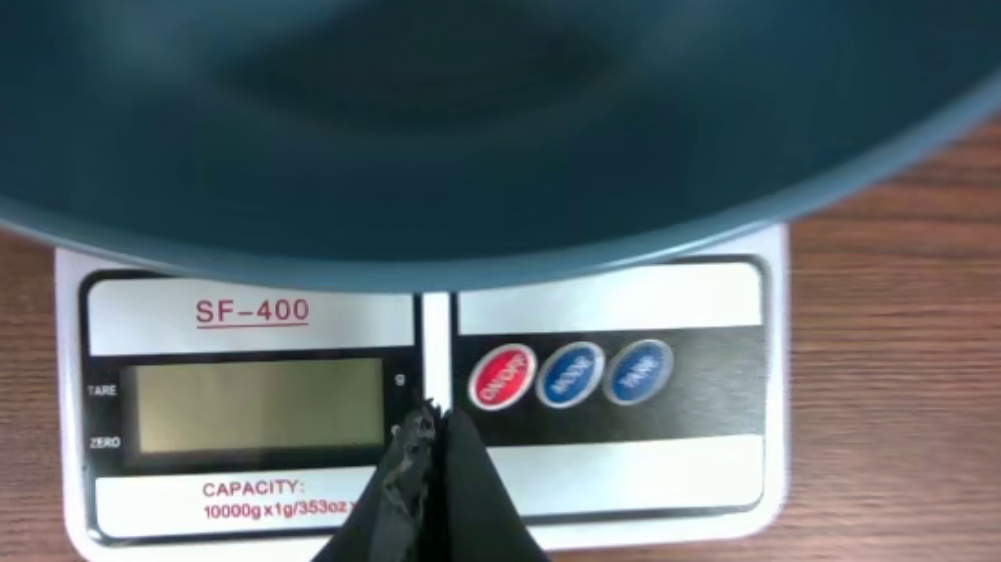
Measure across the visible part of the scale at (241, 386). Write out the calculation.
Physical span ~ 15.1 cm
Opposite edges: (61, 409), (784, 384)
Span in pixels = sqrt((784 - 61)**2 + (409 - 384)**2) = 723 px
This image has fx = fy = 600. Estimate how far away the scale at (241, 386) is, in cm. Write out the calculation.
Distance = focal length * physical span / span in pixels = 600 * 15.1 / 723 = 12.5 cm
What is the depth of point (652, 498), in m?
0.127
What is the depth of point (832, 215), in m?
0.153
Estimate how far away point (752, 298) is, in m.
0.128
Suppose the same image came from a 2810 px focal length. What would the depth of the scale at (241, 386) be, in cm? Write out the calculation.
Distance = focal length * physical span / span in pixels = 2810 * 15.1 / 723 = 58.7 cm
